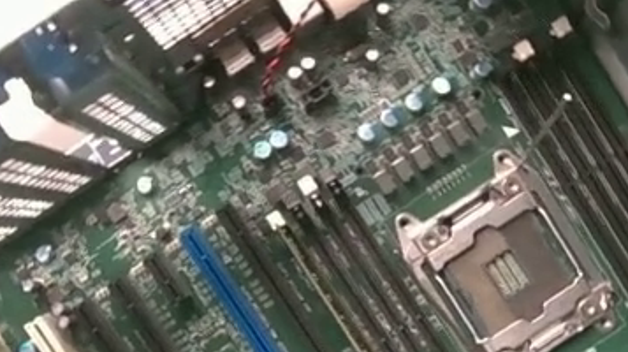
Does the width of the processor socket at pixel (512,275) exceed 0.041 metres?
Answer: Yes
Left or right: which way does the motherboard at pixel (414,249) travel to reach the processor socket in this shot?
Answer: Right
